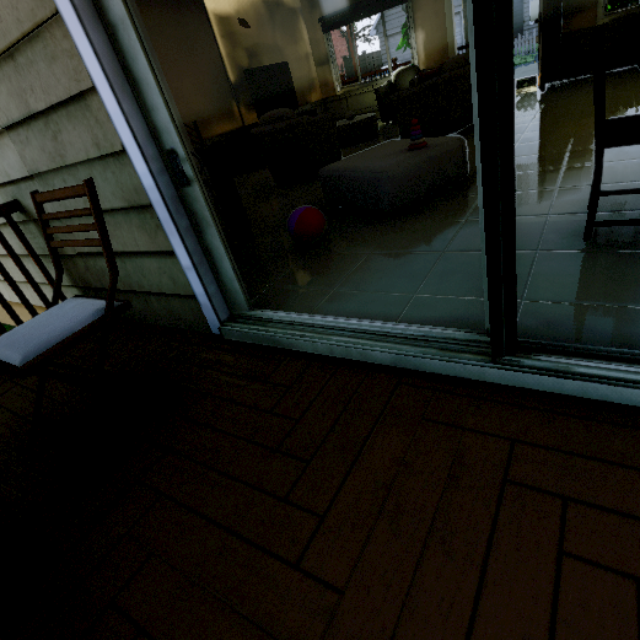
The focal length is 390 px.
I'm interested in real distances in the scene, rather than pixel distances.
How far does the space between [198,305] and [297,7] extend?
29.5ft

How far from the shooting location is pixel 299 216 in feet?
9.25

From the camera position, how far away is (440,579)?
919 millimetres

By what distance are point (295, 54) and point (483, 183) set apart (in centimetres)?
910

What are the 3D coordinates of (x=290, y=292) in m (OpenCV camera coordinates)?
(-0.18, -0.17, 2.41)

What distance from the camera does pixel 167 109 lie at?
1616 mm

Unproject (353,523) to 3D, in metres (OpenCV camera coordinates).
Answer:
(0.09, 0.56, 1.09)

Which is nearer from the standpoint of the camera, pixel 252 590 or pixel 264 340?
pixel 252 590

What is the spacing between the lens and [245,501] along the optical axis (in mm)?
1239

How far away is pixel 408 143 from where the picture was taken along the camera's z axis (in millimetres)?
3466

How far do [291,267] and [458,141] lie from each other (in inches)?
69.6

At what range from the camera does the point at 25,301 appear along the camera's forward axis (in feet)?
8.79

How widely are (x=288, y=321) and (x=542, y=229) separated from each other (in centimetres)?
158

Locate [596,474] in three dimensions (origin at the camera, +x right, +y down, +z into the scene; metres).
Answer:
(0.72, 0.40, 1.02)

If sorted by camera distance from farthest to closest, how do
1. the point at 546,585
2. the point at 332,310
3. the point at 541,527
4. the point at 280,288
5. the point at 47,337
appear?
the point at 280,288 > the point at 332,310 > the point at 47,337 > the point at 541,527 > the point at 546,585

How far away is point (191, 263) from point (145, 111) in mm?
680

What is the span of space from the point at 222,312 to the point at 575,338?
1.64m

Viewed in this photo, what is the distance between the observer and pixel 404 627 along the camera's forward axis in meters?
0.86

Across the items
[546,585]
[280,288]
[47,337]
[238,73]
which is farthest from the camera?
[238,73]

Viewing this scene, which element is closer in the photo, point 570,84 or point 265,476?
point 265,476

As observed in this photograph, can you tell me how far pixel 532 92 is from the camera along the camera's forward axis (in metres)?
6.53

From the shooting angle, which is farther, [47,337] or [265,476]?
[47,337]

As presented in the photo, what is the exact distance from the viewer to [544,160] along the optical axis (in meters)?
3.31
